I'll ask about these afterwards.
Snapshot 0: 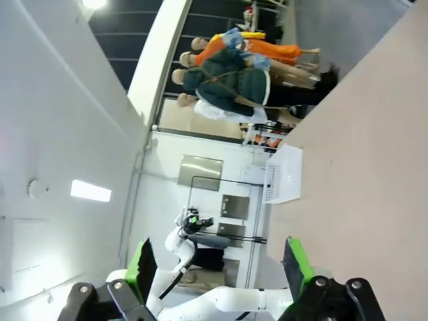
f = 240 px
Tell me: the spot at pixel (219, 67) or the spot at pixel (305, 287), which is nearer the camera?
spot at pixel (305, 287)
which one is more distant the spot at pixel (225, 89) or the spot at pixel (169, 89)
spot at pixel (169, 89)
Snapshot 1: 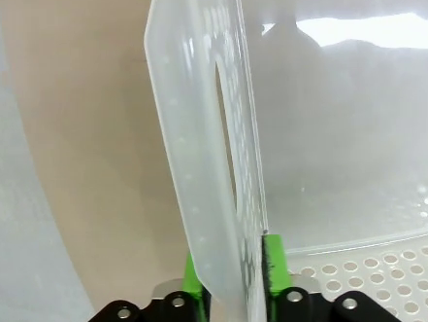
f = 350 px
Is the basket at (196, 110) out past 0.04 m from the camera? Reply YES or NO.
YES
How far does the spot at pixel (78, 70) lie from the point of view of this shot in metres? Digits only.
0.15
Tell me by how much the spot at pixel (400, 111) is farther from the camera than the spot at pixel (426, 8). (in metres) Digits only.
0.02
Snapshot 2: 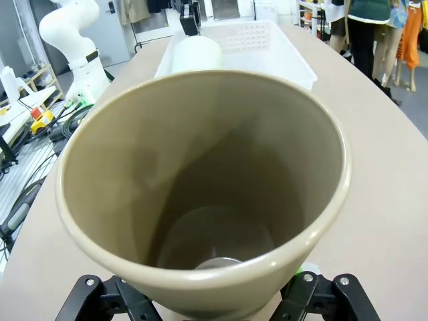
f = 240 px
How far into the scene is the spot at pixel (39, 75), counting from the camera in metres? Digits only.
2.38
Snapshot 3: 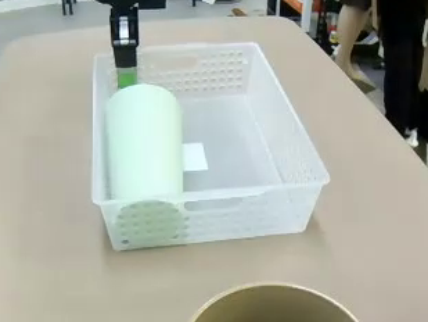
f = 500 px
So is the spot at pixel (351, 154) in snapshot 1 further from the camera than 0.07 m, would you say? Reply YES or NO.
YES
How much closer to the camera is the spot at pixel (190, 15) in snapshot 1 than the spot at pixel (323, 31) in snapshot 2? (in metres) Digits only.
2.10
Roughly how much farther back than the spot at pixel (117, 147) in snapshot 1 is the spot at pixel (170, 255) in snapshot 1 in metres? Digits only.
0.03
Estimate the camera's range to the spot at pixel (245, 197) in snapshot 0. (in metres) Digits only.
4.24
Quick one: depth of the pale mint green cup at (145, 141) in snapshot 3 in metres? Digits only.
0.48
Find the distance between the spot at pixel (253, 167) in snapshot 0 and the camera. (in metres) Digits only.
4.26
